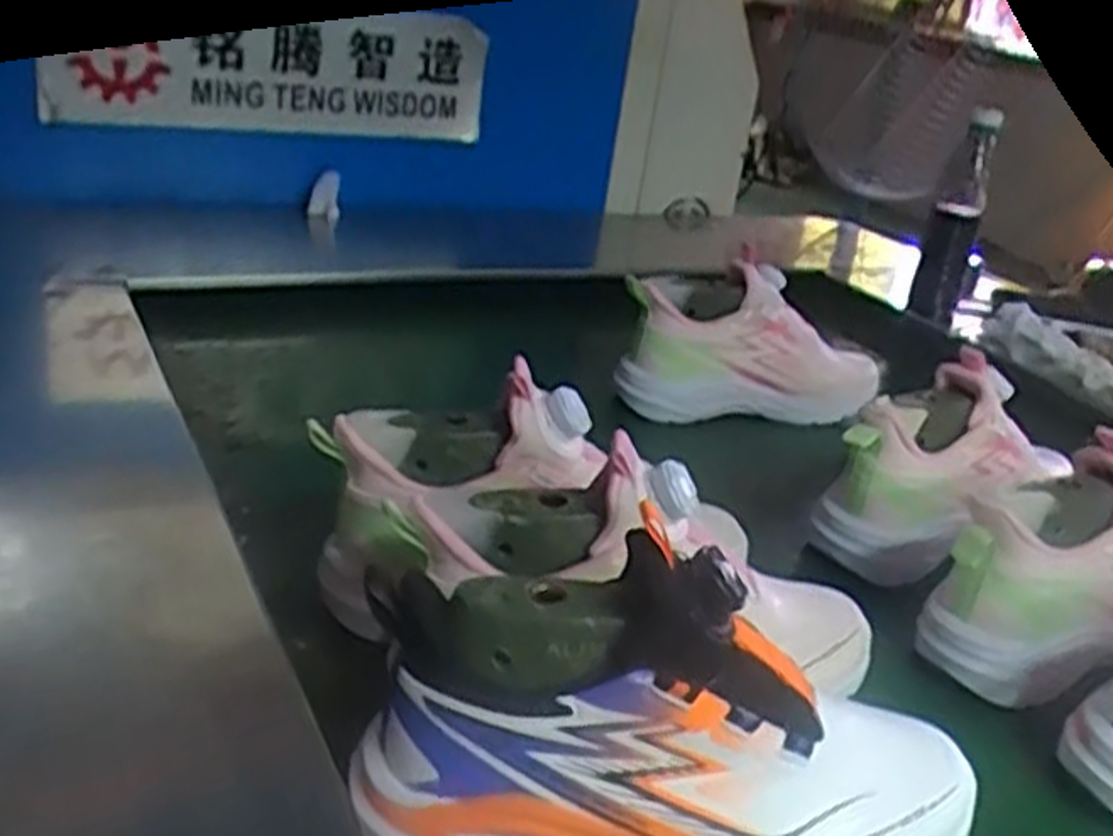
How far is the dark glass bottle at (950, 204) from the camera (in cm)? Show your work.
Endpoints: (988, 107), (926, 320)
Real size ≈ 23.7 cm
Size in the image = √((988 − 926)² + (320 − 107)²) = 222 px
Focal length ≈ 1090 px
Distance = focal length × real size / size in the image = 1090 × 23.7 / 222 = 116.4 cm
